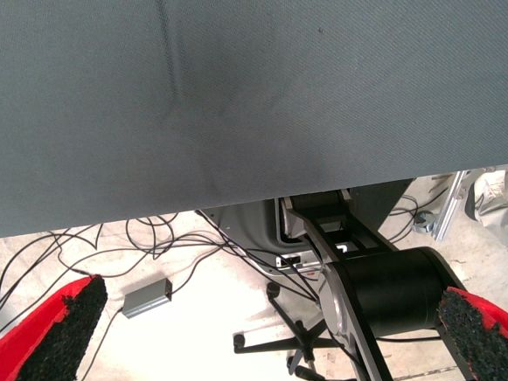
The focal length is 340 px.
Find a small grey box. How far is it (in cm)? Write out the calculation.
Position in the image: (154, 294)
Opposite edges: (123, 308), (172, 287)
Size in pixels = √((172 - 123)² + (308 - 287)²) = 53 px
Real size ≈ 22.1 cm
Distance = focal length · real size / size in pixels = 340 · 22.1 / 53 = 141.8 cm
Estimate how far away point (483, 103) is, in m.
0.184
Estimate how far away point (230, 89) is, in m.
0.163
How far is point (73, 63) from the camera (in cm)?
14.7
